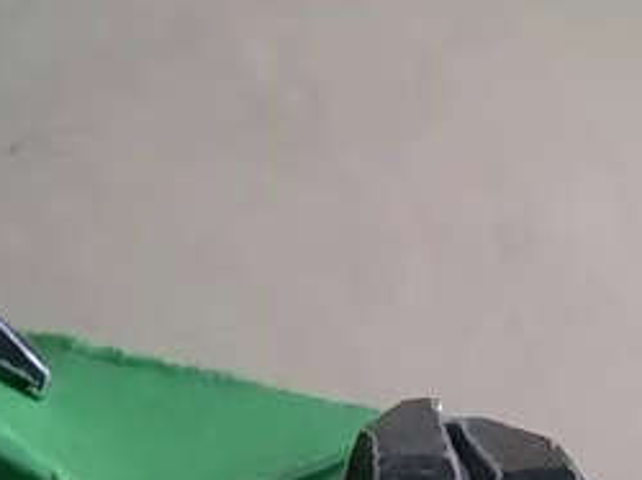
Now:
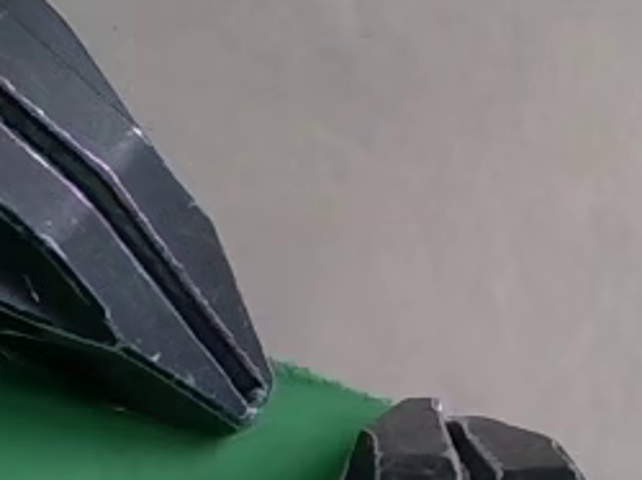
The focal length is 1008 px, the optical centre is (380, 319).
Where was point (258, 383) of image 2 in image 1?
moved
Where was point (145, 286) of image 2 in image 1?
moved
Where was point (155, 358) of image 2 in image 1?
moved
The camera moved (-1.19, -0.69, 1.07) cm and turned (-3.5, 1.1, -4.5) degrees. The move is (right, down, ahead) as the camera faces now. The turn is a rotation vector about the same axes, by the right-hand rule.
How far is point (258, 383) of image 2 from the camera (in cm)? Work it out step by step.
Same point in image 1: it moved, so can't triangulate
Depth by eye ≈ 10.5 cm
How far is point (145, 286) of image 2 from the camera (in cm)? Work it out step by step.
Same point in image 1: it moved, so can't triangulate
Depth by eye ≈ 9.5 cm
